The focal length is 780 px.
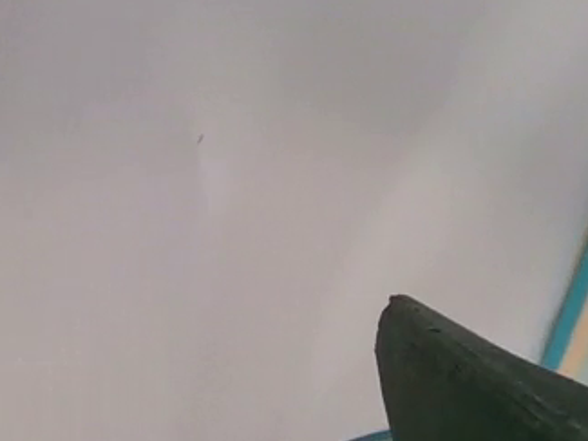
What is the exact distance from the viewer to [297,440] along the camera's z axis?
334mm

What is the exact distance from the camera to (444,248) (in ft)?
1.088

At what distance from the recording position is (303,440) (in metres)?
0.336

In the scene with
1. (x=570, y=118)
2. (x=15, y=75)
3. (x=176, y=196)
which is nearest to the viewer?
(x=15, y=75)

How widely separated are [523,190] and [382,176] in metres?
0.075

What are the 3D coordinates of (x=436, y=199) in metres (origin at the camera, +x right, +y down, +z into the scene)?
(0.054, -0.008, 0.319)

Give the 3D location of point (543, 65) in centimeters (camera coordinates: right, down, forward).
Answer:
(9.4, -5.9, 32.0)

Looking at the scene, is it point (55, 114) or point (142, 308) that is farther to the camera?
point (142, 308)

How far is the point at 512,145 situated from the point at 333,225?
0.083 m

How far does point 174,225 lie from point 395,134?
89 millimetres

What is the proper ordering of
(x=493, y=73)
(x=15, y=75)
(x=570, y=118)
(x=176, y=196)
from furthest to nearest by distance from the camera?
(x=570, y=118) → (x=493, y=73) → (x=176, y=196) → (x=15, y=75)

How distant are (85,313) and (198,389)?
6.1 centimetres

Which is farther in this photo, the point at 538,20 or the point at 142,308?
the point at 538,20

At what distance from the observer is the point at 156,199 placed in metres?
0.255

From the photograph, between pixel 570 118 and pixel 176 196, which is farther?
pixel 570 118

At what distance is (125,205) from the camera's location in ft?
0.819

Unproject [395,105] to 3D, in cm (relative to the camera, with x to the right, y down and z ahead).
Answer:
(3.5, -4.1, 29.0)

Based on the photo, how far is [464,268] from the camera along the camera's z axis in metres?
0.344

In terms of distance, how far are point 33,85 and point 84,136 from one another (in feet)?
0.074

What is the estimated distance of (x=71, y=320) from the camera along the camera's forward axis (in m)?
0.256

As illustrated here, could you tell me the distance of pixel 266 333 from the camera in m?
0.302

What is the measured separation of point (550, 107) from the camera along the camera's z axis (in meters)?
0.331

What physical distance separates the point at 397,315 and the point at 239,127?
13.0 centimetres
